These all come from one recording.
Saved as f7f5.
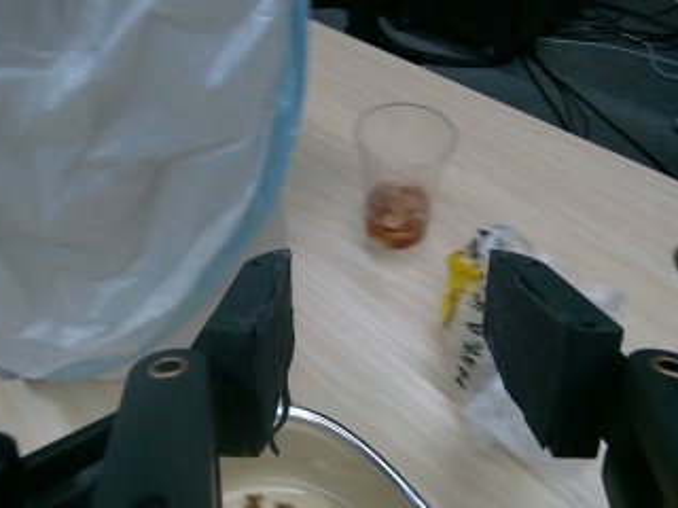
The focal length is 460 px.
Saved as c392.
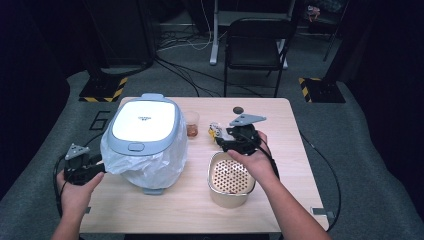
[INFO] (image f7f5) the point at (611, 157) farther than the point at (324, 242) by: 0.057 m.
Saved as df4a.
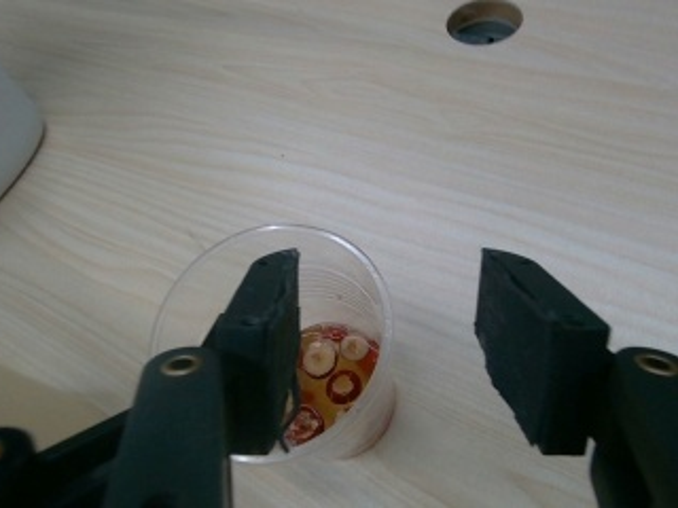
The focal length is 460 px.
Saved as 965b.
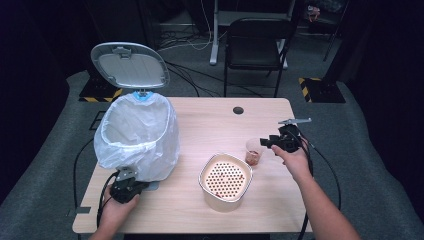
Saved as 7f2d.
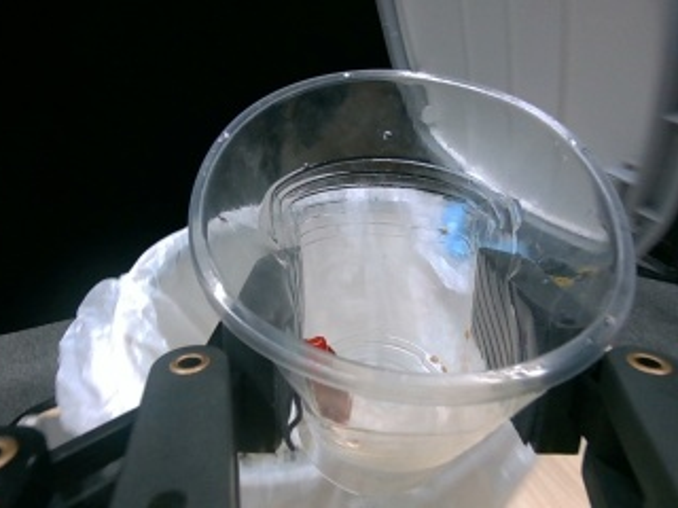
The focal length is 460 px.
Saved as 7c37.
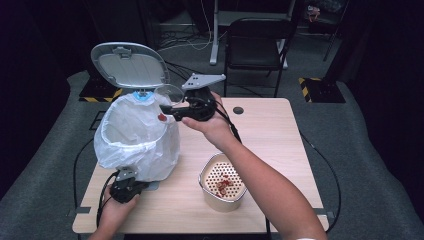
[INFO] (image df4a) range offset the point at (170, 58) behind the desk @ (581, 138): 0.126 m.
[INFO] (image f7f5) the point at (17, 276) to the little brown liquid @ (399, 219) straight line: 0.234 m.
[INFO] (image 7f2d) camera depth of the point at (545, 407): 0.077 m.
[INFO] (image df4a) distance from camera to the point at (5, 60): 0.432 m.
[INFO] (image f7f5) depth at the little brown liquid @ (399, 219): 0.341 m.
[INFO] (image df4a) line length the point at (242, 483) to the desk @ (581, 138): 0.243 m.
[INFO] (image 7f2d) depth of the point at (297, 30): 0.924 m.
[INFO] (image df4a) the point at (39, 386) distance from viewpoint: 0.250 m.
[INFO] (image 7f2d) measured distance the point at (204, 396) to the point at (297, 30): 0.982 m.
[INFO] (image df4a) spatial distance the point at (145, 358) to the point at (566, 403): 0.221 m.
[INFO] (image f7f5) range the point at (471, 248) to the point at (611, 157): 0.242 m.
